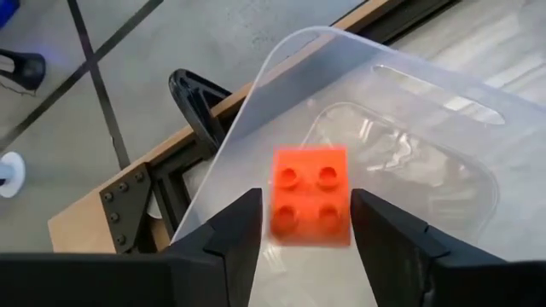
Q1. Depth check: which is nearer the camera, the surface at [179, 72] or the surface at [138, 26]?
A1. the surface at [179, 72]

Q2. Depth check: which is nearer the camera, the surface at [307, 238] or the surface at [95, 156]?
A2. the surface at [307, 238]

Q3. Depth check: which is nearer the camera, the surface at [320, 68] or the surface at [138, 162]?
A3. the surface at [320, 68]

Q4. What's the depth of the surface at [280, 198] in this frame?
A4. 10.3 cm

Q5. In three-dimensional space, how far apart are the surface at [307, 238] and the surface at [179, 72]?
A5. 15.5 cm

